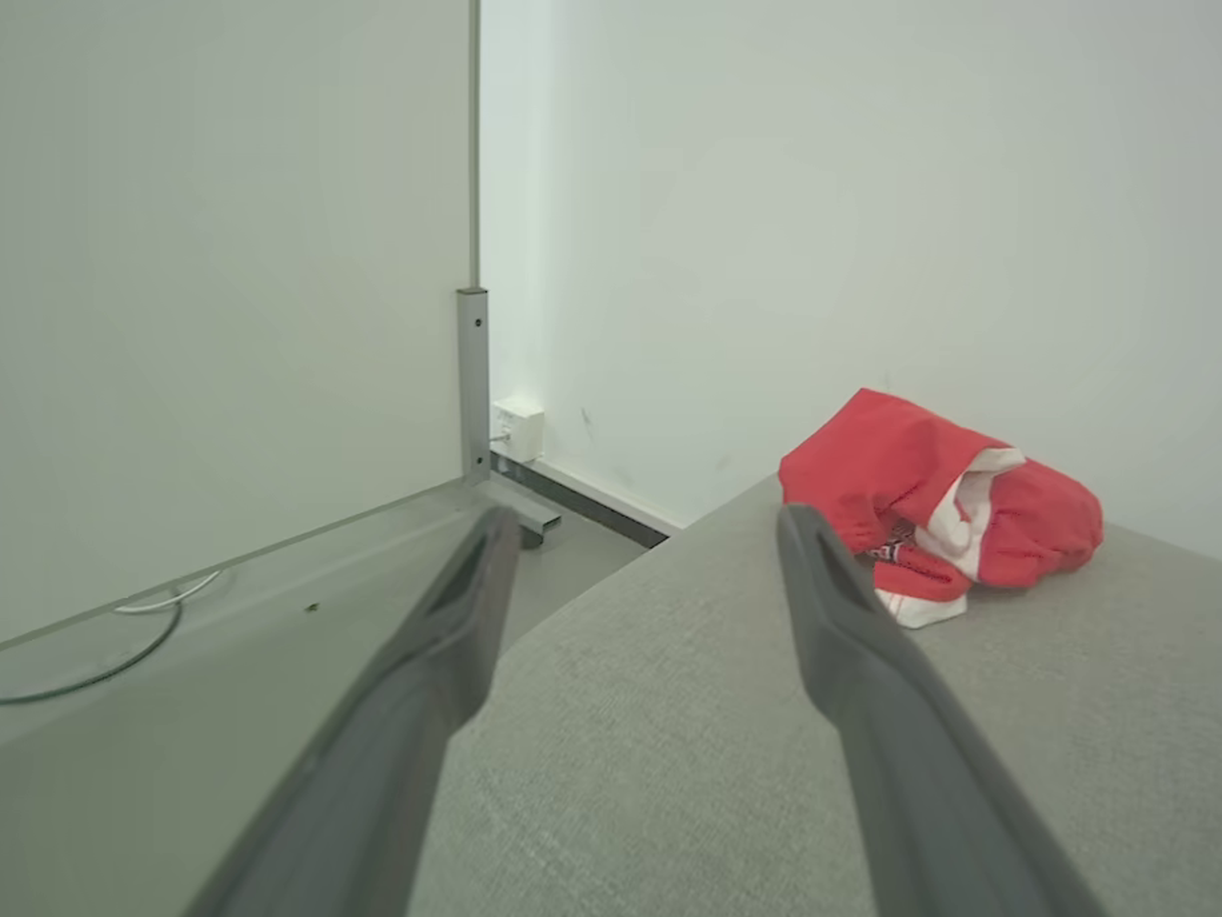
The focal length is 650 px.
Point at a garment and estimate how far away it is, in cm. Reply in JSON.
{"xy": [963, 515], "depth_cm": 37.9}
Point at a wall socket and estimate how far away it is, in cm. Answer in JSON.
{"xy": [518, 418], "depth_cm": 110.6}
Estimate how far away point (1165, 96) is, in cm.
53.9
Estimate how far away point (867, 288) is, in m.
0.74
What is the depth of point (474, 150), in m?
0.84
